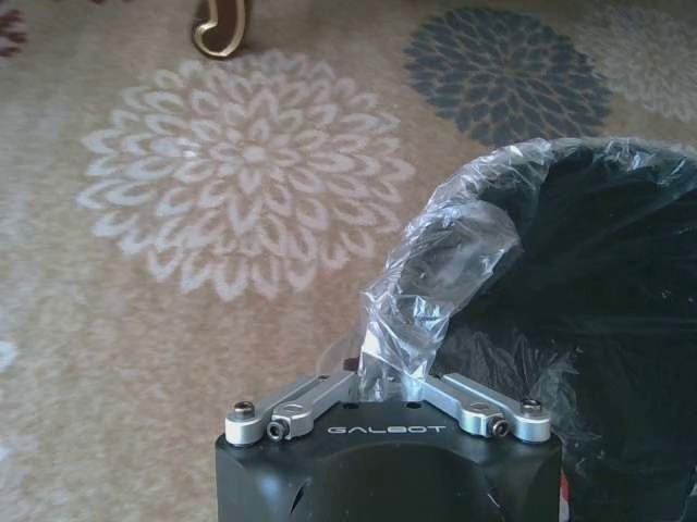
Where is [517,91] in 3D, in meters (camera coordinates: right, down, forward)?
(0.290, -0.306, 0.740)

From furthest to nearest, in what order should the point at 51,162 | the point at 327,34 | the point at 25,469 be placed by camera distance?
the point at 327,34 → the point at 51,162 → the point at 25,469

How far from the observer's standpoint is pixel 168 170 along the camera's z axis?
579 millimetres

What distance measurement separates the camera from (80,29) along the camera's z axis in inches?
26.54

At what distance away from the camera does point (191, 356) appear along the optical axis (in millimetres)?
475

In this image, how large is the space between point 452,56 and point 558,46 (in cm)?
22.5

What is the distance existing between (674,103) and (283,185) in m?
0.73

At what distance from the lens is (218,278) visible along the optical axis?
51.9 centimetres

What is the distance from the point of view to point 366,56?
733mm

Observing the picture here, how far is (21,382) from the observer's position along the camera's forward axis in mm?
441

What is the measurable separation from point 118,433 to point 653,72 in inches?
41.28

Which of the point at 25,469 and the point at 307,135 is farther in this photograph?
the point at 307,135

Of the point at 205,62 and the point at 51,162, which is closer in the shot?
the point at 51,162

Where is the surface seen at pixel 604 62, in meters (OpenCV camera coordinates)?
(0.482, -0.390, 0.807)

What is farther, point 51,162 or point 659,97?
point 659,97

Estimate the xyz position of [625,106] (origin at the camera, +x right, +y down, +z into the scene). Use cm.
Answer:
(49.0, -28.9, 75.8)

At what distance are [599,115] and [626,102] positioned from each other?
0.08m

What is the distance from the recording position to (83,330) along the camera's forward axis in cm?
47.1

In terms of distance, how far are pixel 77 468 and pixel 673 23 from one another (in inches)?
50.05

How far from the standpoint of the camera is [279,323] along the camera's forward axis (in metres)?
0.50

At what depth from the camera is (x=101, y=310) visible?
19.05 inches

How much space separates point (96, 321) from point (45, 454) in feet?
0.45

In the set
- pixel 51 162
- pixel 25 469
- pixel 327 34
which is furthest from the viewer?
pixel 327 34
